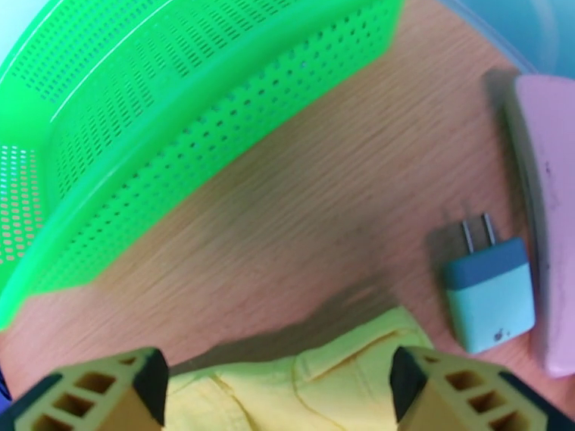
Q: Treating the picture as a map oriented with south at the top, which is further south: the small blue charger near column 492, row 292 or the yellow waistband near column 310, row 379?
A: the small blue charger
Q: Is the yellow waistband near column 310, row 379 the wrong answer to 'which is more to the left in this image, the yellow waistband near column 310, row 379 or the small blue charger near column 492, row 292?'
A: no
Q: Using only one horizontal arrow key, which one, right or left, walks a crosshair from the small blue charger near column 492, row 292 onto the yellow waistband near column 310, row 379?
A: left
